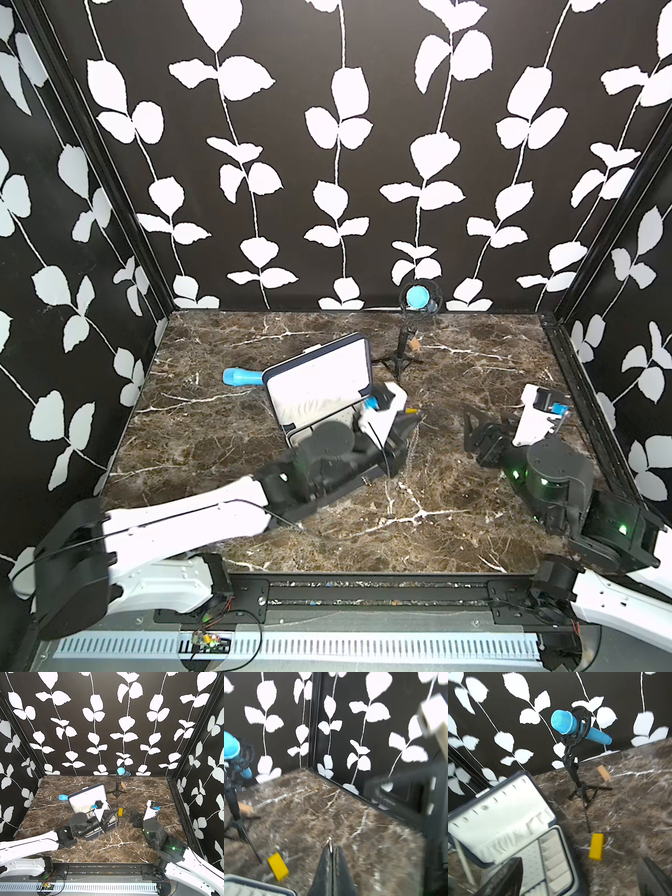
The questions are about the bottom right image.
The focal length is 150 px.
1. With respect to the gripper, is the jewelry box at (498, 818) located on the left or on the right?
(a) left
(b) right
(a)
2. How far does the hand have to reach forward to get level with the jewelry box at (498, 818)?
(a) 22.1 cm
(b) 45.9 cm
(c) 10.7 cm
(a)
